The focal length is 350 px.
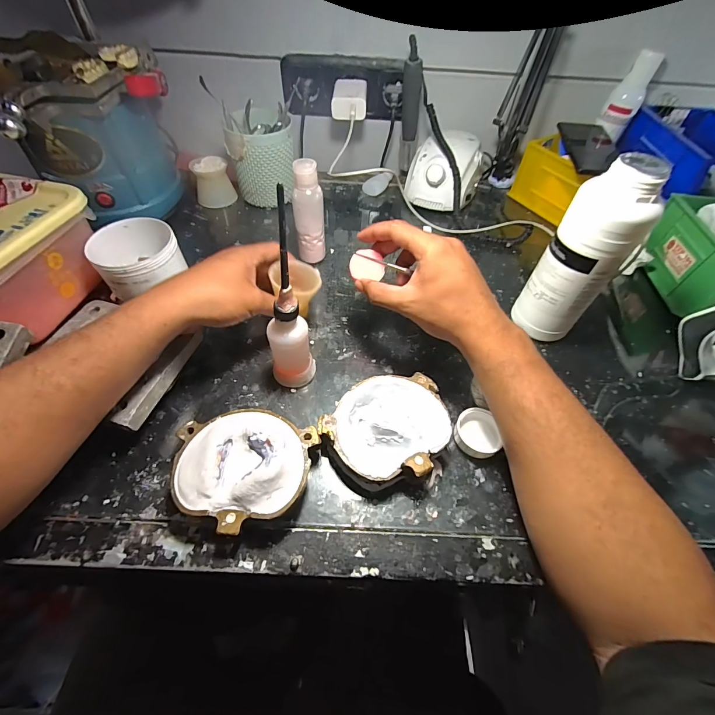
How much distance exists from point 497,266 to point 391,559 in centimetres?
40.5

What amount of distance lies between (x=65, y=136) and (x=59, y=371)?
1.146ft

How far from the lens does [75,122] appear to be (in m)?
0.400

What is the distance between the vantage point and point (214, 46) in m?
0.530

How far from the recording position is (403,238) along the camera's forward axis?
1.001ft

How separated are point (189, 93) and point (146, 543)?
0.654m

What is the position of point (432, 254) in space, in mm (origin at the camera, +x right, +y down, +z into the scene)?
(62, -86, 289)

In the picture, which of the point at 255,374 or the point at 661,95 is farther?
the point at 661,95

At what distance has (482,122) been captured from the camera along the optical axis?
2.071ft

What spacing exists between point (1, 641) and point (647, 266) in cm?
134.6

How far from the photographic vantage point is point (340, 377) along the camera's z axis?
1.214 feet

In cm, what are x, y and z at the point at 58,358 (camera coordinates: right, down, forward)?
(-20.2, 0.1, 23.4)

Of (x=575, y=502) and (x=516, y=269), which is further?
(x=516, y=269)

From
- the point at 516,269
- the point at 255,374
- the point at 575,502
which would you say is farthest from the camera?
the point at 516,269

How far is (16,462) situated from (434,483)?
29.9 centimetres

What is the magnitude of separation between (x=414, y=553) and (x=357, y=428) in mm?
109

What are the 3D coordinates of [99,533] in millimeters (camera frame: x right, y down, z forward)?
(-205, 140, 276)

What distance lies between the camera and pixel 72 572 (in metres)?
0.739

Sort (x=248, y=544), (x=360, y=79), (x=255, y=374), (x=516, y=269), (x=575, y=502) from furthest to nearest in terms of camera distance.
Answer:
(x=360, y=79) > (x=516, y=269) > (x=255, y=374) > (x=248, y=544) > (x=575, y=502)

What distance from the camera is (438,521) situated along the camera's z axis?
0.956 feet

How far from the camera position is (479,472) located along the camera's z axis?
318mm

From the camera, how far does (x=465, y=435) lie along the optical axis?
32.7 cm
